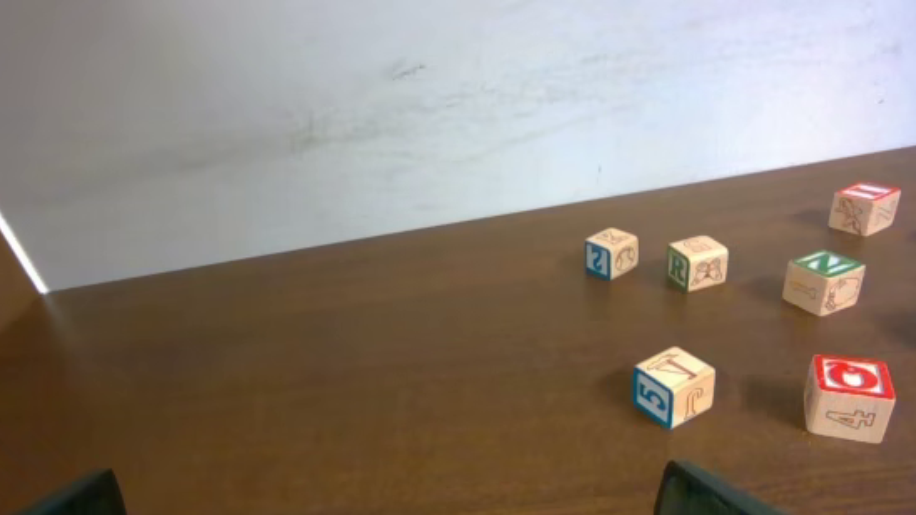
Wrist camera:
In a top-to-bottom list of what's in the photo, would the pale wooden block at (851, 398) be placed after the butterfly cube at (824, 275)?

Yes.

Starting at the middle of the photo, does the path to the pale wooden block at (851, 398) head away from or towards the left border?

Away from.

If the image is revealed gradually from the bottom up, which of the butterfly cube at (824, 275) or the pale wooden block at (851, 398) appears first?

The pale wooden block.

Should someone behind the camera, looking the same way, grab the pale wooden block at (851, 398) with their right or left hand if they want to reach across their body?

Left.

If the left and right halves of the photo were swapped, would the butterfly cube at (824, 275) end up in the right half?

No.

